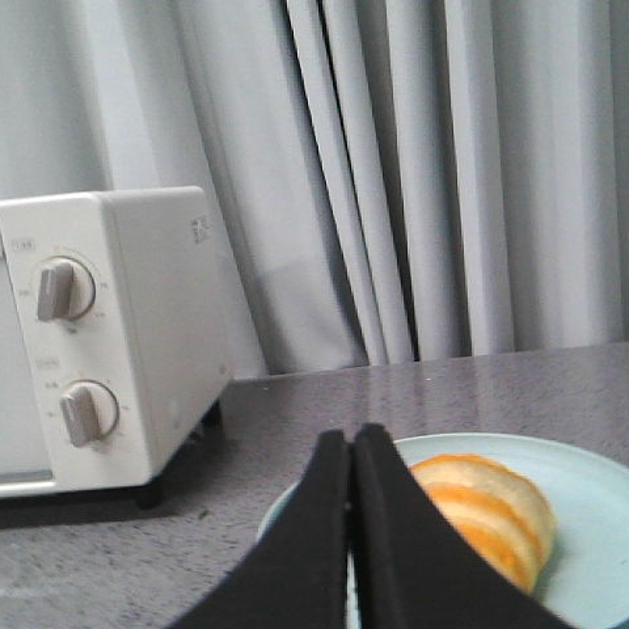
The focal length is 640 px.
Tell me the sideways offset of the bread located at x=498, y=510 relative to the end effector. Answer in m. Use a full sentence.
I need to move sideways to line up with the bread located at x=498, y=510, and the move is 0.066 meters right.

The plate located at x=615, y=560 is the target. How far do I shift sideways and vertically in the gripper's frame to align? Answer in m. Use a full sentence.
The sideways and vertical offset from the gripper's axis to the plate located at x=615, y=560 is 0.125 meters right and 0.153 meters down.

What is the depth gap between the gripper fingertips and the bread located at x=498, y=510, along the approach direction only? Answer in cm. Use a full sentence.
Looking down the gripper's axis, the fingertips are behind the bread located at x=498, y=510 by 14.1 centimeters.

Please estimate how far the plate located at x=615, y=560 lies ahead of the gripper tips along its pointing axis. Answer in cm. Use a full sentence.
Along the gripper's pointing direction, the plate located at x=615, y=560 lies ahead of the fingertips by 14.4 centimeters.

